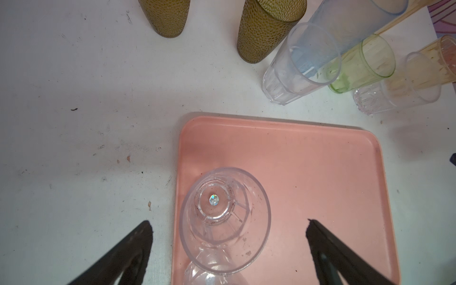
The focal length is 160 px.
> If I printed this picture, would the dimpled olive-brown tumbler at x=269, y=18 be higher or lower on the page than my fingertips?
Higher
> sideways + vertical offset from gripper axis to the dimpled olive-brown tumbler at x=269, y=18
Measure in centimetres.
Right: 5.1 cm, up: 12.3 cm
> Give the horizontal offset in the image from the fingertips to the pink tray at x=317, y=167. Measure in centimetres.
Right: 15.7 cm
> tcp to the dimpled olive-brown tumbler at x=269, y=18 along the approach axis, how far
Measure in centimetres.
16.8 cm
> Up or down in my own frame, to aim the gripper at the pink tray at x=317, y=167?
Down
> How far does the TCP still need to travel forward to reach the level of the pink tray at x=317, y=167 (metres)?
0.167 m
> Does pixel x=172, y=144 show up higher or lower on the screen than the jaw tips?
Higher
